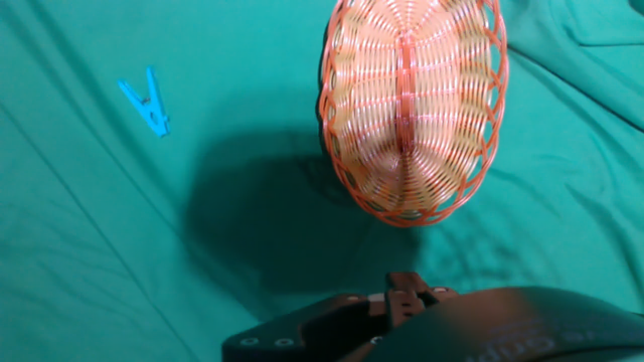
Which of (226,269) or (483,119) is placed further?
(226,269)

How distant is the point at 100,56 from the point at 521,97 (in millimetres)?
361

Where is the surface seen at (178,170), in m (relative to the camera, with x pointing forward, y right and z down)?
(0.405, -0.133, -0.011)

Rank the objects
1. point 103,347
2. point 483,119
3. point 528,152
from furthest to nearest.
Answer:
point 103,347, point 528,152, point 483,119

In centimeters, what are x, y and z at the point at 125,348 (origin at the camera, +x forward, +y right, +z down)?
(45.0, -20.0, 16.3)

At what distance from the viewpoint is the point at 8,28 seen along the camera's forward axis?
0.362 meters

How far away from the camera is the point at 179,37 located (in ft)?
1.234

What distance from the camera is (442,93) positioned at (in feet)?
1.287

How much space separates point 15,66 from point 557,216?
0.496 m

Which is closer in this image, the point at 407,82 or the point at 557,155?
the point at 407,82

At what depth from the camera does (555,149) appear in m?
0.420

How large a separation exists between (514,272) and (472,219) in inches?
2.84

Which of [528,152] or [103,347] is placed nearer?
[528,152]

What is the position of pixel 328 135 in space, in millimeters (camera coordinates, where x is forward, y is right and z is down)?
(371, 0, -39)

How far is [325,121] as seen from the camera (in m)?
0.365

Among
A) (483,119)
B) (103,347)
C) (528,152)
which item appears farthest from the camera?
(103,347)

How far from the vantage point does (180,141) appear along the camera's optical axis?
1.305 ft

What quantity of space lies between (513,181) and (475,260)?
0.085 meters

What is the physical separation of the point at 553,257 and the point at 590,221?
0.048 meters

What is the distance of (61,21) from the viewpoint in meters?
0.366

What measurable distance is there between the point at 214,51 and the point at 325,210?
6.68 inches

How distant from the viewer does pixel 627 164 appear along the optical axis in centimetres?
42.7

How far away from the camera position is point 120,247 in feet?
1.383
